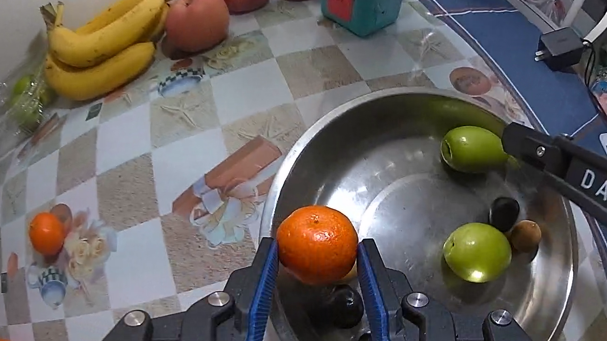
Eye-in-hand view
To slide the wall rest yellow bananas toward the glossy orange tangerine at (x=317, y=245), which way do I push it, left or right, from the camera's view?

Right

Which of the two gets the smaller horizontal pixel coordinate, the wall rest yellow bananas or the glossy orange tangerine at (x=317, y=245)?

The wall rest yellow bananas

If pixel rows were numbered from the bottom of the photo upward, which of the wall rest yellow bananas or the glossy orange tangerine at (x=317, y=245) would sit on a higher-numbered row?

The wall rest yellow bananas

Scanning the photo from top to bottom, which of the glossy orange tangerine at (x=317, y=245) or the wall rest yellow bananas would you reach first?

The wall rest yellow bananas

